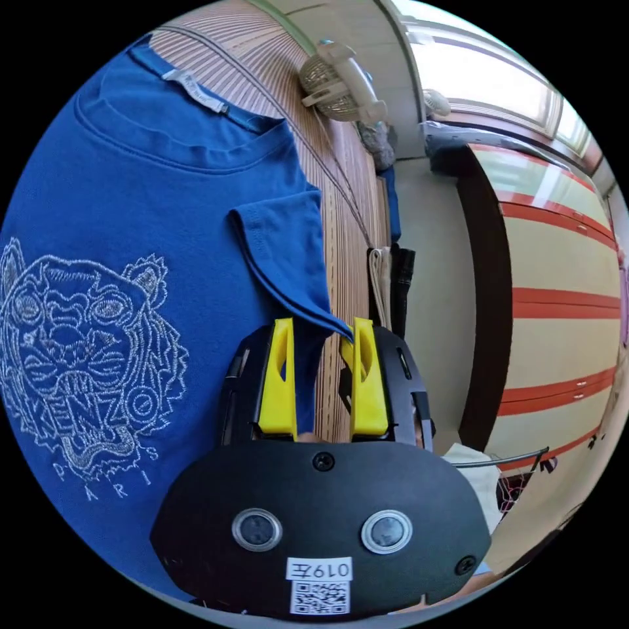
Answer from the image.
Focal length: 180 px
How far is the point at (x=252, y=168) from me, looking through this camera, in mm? About 173 millimeters.
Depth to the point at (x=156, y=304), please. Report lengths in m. Somewhere near 0.107 meters.
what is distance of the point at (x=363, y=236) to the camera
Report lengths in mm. That's 736 millimeters.
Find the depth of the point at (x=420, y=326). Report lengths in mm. It's about 1648 millimeters away.
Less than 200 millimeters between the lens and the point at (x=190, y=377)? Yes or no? yes
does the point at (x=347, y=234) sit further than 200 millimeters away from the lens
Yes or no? yes
